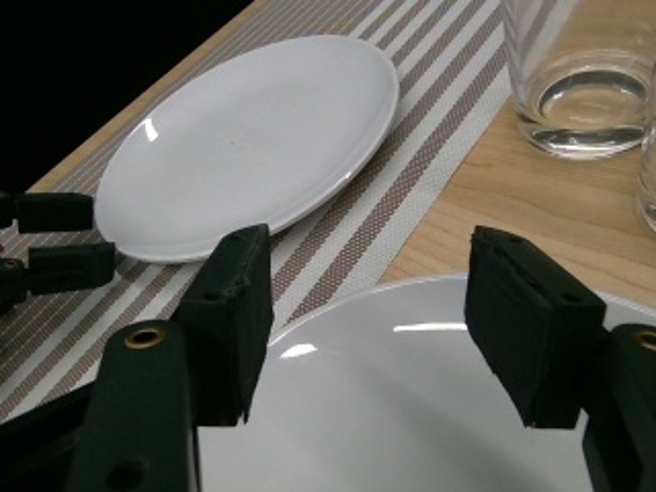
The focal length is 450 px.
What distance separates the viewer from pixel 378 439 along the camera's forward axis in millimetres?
145

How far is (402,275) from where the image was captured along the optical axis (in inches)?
7.45

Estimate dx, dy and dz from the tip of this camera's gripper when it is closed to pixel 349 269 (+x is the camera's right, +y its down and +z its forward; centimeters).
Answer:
(0.0, 0.4, 8.8)

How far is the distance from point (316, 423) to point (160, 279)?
0.436ft

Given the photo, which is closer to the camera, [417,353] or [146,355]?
[146,355]

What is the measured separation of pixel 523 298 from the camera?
0.078 meters

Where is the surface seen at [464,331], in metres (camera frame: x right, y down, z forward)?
(0.045, 0.028, 0.145)

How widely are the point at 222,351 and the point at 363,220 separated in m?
0.150

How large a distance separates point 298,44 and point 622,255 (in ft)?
0.847

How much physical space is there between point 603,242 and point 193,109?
11.15 inches

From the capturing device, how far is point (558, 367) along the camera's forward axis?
0.072 m

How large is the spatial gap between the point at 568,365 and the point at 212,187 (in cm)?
23.4

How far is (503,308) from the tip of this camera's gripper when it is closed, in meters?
0.037

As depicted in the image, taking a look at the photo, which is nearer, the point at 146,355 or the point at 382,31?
the point at 146,355

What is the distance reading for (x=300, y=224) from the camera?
230mm

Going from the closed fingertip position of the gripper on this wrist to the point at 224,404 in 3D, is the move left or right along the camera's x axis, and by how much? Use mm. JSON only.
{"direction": "left", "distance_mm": 28}

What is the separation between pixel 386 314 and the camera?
15.4 centimetres

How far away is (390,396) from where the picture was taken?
149 millimetres

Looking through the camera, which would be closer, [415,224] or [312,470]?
[312,470]

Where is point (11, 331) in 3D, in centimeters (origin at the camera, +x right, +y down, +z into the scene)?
(-18.5, 5.0, 26.0)

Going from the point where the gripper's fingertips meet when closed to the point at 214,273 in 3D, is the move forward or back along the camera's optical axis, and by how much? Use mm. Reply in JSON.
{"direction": "back", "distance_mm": 30}

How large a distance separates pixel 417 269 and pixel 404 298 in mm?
38

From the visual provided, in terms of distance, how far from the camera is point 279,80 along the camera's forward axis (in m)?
0.321

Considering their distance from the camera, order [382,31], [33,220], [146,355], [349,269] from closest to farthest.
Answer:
[146,355]
[349,269]
[33,220]
[382,31]

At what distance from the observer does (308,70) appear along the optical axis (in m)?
0.312

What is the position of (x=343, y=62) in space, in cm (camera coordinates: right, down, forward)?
(1.0, -12.2, 29.5)

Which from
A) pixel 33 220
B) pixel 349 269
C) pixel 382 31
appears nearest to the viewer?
pixel 349 269
